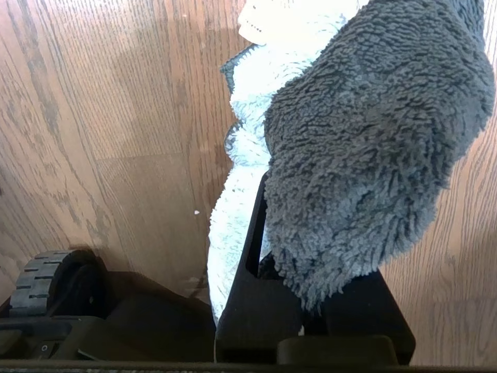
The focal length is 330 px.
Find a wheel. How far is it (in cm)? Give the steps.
Pixel: (59, 284)
Opposite edges: (15, 283), (104, 283)
Size in the image = 104 − 15 = 89 px
Actual size ≈ 12.7 cm
Depth = focal length × actual size / size in the image = 330 × 12.7 / 89 = 47.1 cm
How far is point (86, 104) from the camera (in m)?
0.443
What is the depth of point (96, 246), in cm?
53.4
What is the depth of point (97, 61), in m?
0.422
